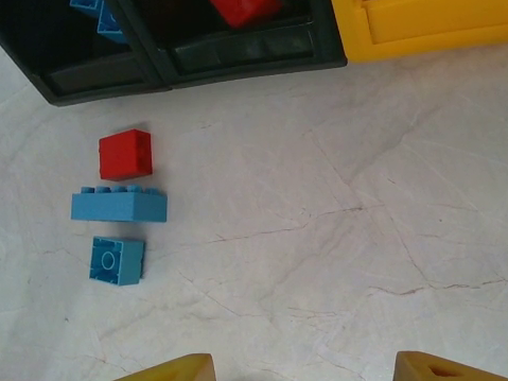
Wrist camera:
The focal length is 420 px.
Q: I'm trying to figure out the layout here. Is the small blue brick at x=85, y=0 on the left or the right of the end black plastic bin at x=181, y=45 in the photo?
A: left
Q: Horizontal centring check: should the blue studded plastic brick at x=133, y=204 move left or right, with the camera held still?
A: right
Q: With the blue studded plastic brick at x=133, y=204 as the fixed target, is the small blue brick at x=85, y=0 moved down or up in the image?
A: down
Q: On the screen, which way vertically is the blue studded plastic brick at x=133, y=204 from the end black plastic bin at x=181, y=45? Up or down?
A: down
